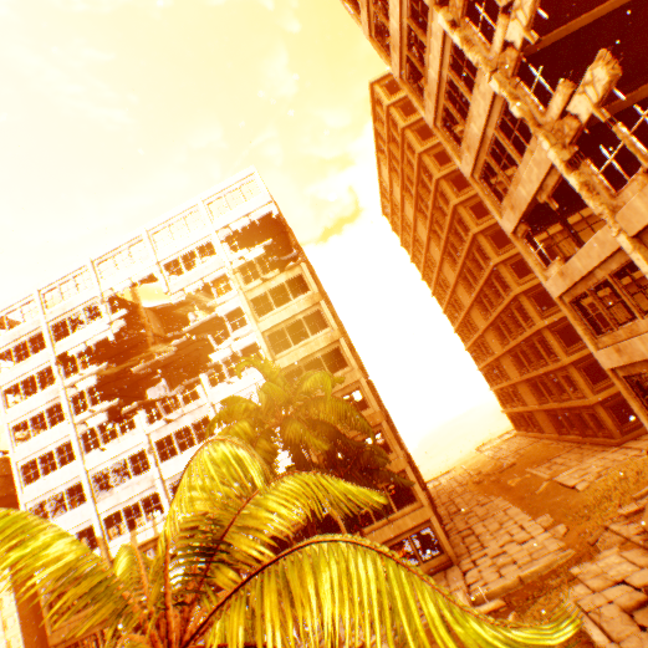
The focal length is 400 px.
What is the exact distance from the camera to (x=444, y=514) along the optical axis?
33.0 meters

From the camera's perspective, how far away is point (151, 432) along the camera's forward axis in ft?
90.8

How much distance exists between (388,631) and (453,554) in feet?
74.8

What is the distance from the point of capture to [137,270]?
30860 millimetres

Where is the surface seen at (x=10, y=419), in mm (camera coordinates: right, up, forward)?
(-23169, -7075, 29806)

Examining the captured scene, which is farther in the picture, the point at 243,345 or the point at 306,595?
the point at 243,345

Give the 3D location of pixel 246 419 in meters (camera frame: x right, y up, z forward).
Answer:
(-2.63, -3.26, 13.62)

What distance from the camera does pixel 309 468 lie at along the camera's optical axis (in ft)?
42.9

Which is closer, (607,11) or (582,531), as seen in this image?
(607,11)

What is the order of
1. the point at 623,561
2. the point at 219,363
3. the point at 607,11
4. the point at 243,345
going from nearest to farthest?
the point at 607,11 < the point at 623,561 < the point at 243,345 < the point at 219,363

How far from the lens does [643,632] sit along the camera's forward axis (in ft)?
33.4

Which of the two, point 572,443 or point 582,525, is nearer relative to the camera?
point 582,525

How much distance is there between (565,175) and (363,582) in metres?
11.6

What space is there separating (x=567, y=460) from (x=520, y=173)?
25381 millimetres

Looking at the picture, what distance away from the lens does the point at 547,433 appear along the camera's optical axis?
132 feet

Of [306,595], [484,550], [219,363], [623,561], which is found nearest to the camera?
[306,595]

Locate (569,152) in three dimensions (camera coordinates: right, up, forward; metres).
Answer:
(6.62, 4.64, 10.63)

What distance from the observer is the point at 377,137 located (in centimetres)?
4472

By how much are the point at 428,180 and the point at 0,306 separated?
37851 mm

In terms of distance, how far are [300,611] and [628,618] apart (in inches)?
491

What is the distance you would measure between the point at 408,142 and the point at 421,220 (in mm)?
9943

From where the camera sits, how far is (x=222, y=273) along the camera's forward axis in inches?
1165

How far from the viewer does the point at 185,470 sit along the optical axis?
4026 millimetres
